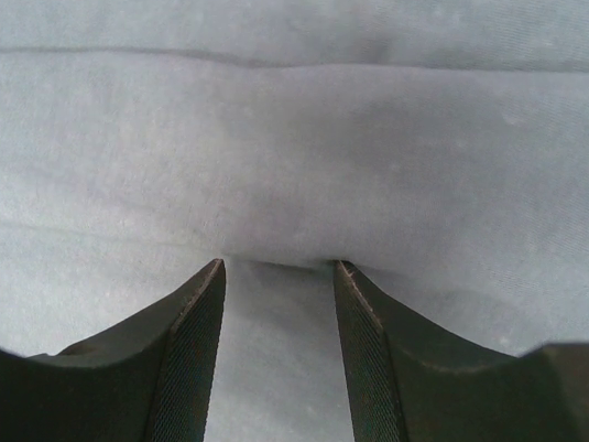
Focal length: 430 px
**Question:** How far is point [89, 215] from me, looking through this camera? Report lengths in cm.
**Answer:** Roughly 17.4cm.

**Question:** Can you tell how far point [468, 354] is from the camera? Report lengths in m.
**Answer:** The camera is 0.071m from point [468, 354].

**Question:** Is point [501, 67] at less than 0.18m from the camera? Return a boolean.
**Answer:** True

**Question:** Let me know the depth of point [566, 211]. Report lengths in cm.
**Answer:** 12.7cm from the camera.

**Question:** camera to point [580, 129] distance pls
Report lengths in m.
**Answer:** The camera is 0.120m from point [580, 129].

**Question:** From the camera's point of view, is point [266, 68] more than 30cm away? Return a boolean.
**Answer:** False

